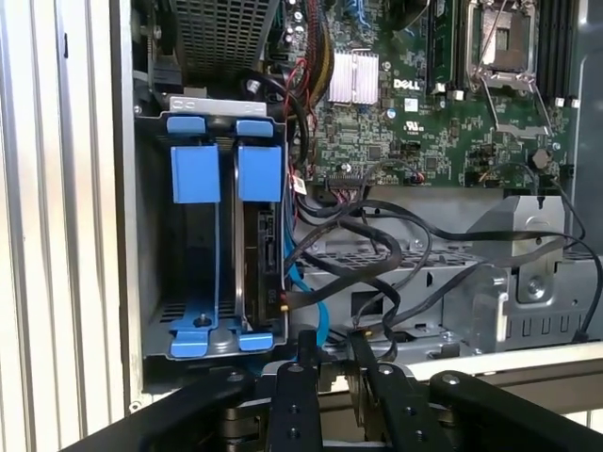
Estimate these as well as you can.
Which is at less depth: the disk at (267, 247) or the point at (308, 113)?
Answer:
the disk at (267, 247)
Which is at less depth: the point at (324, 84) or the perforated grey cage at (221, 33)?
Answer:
the perforated grey cage at (221, 33)
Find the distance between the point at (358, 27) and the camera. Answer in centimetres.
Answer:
around 32 centimetres
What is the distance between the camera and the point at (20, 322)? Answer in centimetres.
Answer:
around 30 centimetres
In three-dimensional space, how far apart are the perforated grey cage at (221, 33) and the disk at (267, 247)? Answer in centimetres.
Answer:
around 13 centimetres
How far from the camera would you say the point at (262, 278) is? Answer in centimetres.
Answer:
around 19 centimetres
